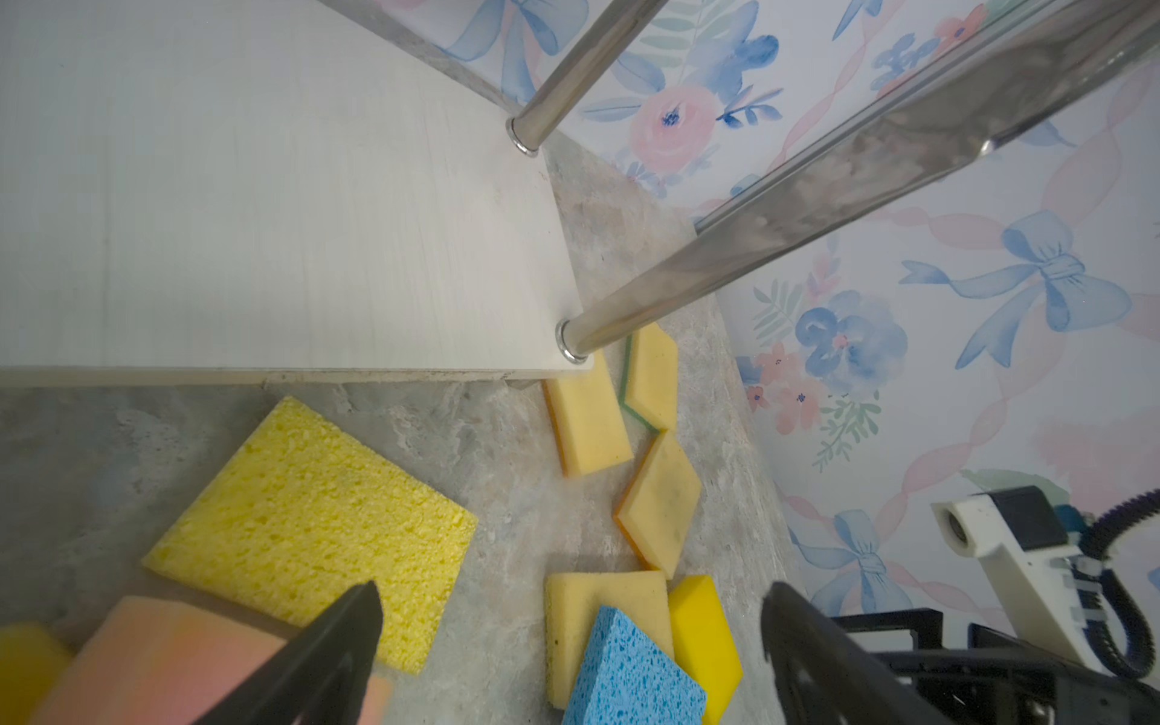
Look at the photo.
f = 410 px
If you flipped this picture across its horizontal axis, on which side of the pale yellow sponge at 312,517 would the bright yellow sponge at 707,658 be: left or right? right
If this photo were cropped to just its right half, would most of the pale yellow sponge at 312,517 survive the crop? no
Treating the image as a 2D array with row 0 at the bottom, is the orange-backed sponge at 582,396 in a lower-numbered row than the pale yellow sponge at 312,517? no
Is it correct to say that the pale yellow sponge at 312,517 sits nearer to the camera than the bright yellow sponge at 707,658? yes
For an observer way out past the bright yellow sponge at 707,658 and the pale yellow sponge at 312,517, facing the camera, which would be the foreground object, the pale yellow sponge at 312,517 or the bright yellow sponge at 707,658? the bright yellow sponge
